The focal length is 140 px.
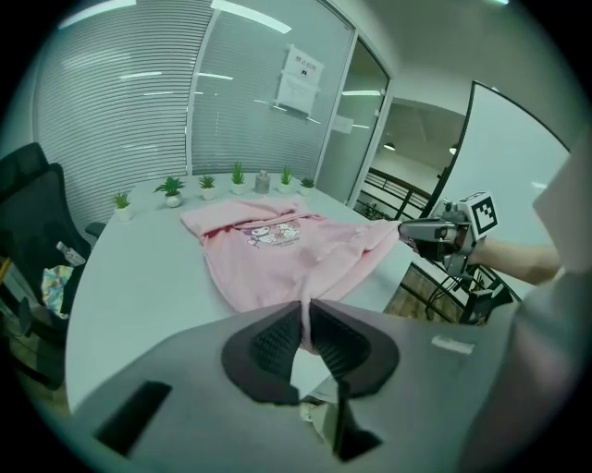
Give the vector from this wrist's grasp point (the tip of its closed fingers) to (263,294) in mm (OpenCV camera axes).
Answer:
(-73, 51, 116)

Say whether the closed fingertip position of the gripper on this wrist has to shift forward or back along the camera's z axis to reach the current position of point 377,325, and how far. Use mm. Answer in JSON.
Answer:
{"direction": "back", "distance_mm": 46}

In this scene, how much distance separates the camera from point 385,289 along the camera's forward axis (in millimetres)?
300

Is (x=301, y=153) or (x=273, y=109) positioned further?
(x=301, y=153)

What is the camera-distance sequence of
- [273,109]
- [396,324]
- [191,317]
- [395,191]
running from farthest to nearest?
[395,191], [273,109], [191,317], [396,324]

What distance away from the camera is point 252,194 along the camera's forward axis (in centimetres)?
58.7

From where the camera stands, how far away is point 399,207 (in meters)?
1.883

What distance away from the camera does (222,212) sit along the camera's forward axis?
0.365m

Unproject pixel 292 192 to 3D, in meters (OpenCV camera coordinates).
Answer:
(-0.042, -0.217, 0.714)

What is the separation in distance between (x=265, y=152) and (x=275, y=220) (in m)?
0.786

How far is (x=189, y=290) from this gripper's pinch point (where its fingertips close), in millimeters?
227

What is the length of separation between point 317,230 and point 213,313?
352mm

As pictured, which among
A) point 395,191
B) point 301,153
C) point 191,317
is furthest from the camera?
point 395,191

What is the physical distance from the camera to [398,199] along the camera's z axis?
1.869 meters

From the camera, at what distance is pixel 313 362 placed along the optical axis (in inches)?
6.21

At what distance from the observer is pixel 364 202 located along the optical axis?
87.14 inches

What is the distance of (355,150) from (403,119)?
265.0cm

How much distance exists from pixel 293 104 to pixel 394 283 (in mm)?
1222

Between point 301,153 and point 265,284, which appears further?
point 301,153

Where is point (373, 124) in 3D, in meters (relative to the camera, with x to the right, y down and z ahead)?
(1.003, -1.526, 1.511)

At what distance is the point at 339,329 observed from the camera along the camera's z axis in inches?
2.94

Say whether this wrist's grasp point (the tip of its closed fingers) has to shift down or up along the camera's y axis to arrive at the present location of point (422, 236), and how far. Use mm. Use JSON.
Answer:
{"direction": "up", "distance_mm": 49}

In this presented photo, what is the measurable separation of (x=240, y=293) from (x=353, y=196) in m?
2.247

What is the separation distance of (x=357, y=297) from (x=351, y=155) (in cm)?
195.8

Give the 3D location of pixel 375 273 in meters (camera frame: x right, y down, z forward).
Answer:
(0.195, 0.106, 0.335)

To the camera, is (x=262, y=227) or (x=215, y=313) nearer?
(x=215, y=313)

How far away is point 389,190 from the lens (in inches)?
74.66
